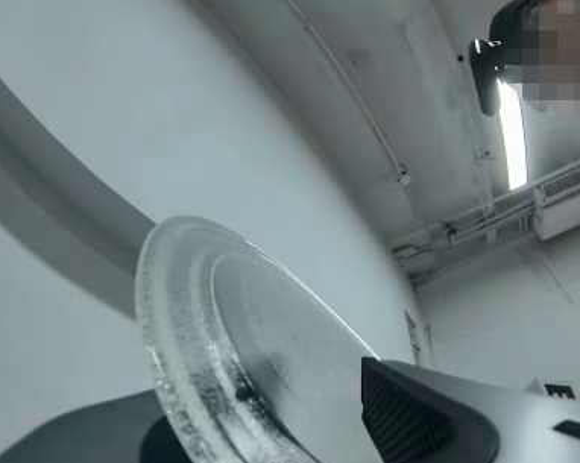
**Question:** What's the distance from my viewpoint to the surface at (506, 119)? No need to be exact.
**Answer:** Approx. 1.3m

**Question:** What's the distance from my viewpoint to the surface at (494, 275)? No need to be exact.
**Answer:** Approx. 2.3m

**Question:** What's the distance from my viewpoint to the surface at (520, 333)? No need to be exact.
**Answer:** Approx. 1.6m

**Question:** What's the distance from my viewpoint to the surface at (503, 283)? No need to be exact.
**Answer:** Approx. 2.1m

**Question:** What's the distance from my viewpoint to the surface at (290, 113)? No need to be exact.
**Answer:** Approx. 1.7m

**Question:** What's the distance from my viewpoint to the surface at (441, 84)? No need to be exact.
**Answer:** Approx. 1.6m

